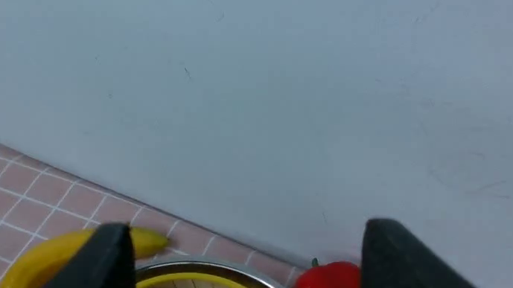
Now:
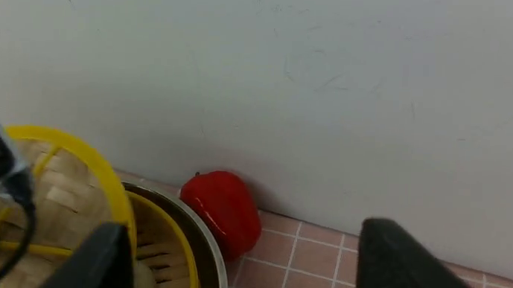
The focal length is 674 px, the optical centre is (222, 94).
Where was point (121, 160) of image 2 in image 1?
[228, 226]
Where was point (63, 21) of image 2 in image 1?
[173, 89]
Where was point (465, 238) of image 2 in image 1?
out of view
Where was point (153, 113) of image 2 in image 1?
[268, 189]
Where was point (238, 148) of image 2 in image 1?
hidden
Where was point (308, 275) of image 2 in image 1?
out of view
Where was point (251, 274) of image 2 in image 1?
out of view
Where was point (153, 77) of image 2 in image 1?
[270, 155]
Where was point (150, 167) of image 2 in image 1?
[261, 239]
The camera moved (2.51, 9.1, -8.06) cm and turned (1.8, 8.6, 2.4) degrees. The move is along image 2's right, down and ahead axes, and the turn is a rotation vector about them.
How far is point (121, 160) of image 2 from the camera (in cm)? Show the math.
Same point in image 1: (228, 226)
Lens distortion: small
With the camera's turn undone = (228, 226) rotated by (-1.8, -8.6, -2.4) degrees = (132, 251)
Parallax in y = 251 − 160 = 91 px
Pixels from centre = 251 − 94 = 157 px
Depth = (focal length × move down − pixels from centre × move ahead) / parallax = (674 × 9.1 − 157 × (-8.06)) / 91 = (6133.4 − (-1265.42)) / 91 = 7398.82 / 91 = 81.3 cm
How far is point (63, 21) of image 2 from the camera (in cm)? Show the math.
Same point in image 1: (173, 89)
Lens distortion: small
With the camera's turn undone = (173, 89) rotated by (-1.8, -8.6, -2.4) degrees = (70, 115)
Parallax in y = 115 − 21 = 94 px
Pixels from centre = 115 − 94 = 21 px
Depth = (focal length × move down − pixels from centre × move ahead) / parallax = (674 × 9.1 − 21 × (-8.06)) / 94 = (6133.4 − (-169.26)) / 94 = 6302.66 / 94 = 67.0 cm
